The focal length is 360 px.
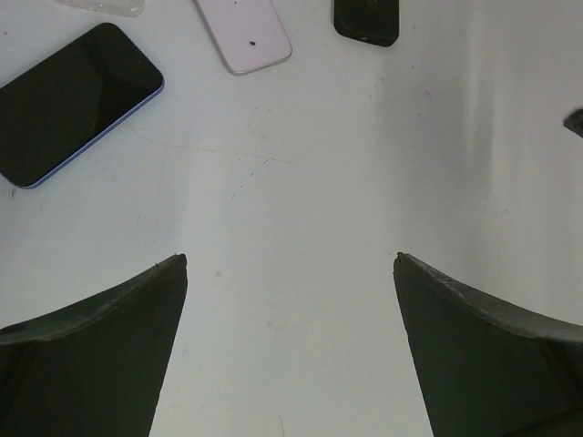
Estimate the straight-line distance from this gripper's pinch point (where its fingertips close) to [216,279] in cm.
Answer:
18.1

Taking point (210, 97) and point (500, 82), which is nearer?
point (210, 97)

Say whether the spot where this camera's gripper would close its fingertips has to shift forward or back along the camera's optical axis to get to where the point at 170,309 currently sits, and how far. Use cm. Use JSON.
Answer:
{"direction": "back", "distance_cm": 2.1}

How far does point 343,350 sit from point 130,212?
235 millimetres

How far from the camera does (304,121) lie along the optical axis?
0.356 meters

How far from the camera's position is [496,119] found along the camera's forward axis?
17.31 inches

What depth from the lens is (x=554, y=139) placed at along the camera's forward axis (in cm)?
47.0

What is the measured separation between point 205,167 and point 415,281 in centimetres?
24.1

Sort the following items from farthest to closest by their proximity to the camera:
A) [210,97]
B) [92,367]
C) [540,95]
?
[540,95] > [210,97] > [92,367]

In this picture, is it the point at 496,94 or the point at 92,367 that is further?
the point at 496,94

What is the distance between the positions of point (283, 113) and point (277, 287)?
0.169 metres

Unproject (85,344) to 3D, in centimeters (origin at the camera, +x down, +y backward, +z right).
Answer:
(2.8, -7.7, -4.5)

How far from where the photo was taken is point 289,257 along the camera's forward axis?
1.107 feet

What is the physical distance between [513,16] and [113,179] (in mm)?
535

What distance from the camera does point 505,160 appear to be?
1.435ft

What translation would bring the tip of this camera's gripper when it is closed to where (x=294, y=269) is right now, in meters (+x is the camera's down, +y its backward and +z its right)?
(0.031, -0.189, 0.005)

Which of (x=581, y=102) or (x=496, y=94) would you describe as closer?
(x=496, y=94)

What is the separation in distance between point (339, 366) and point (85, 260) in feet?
0.809

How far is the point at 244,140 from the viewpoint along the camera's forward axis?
334 mm

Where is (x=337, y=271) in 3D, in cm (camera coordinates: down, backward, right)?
(5.3, -35.2, 4.6)

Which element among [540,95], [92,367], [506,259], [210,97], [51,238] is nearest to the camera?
[92,367]

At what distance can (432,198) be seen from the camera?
396 mm

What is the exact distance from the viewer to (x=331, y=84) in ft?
1.211

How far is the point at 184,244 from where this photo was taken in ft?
1.012

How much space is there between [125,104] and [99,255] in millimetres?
127

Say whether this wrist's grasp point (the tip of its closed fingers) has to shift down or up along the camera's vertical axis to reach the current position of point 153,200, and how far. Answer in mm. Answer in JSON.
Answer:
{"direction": "up", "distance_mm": 33}

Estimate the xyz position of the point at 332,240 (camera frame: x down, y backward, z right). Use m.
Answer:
(0.022, -0.353, 0.040)
